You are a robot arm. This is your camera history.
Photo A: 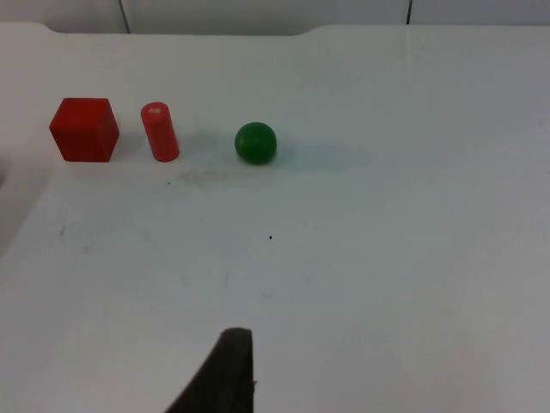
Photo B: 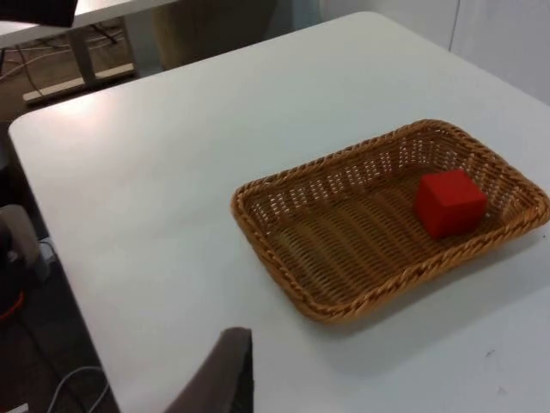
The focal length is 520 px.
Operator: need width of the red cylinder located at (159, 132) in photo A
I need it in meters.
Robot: Close to 0.028 m.
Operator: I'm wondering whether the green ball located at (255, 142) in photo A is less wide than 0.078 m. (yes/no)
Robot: yes
